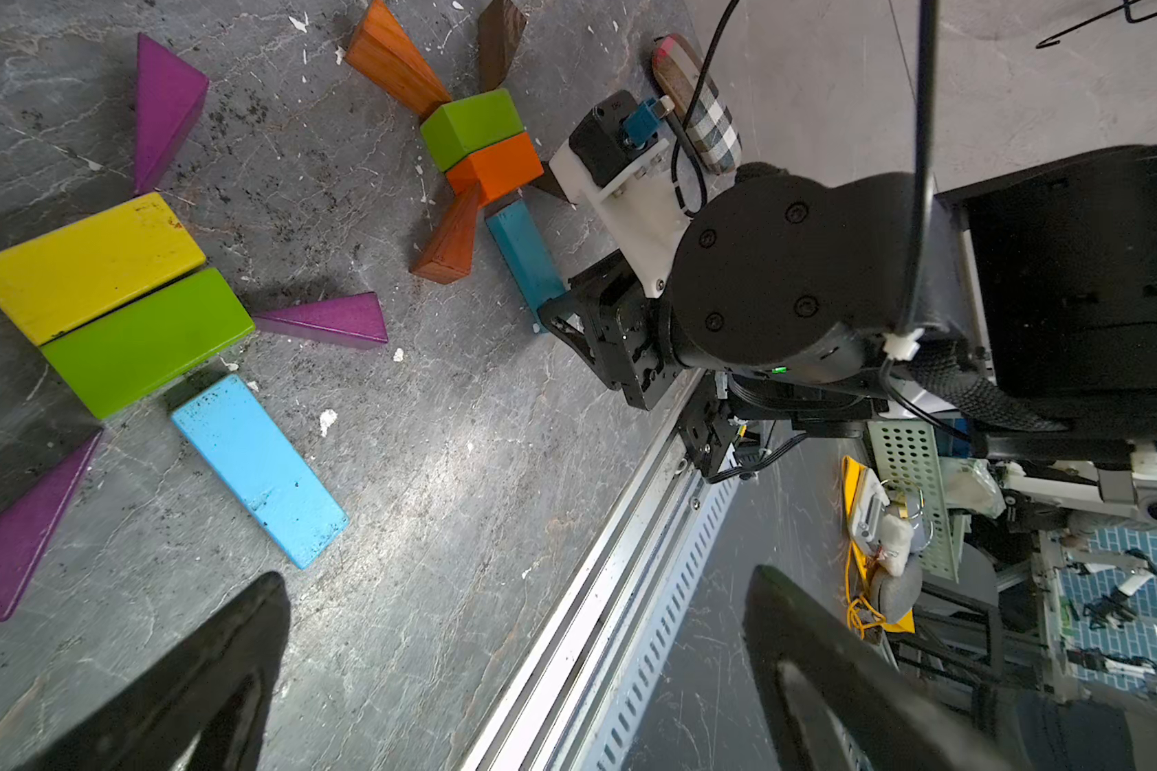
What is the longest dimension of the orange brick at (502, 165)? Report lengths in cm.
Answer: 6.3 centimetres.
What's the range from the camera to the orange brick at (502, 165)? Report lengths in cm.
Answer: 30.0 centimetres.
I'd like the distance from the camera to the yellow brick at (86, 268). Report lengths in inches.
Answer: 6.4 inches.
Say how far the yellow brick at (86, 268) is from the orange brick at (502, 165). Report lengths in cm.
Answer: 21.5 centimetres.
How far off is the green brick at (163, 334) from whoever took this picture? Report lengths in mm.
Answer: 176 millimetres.
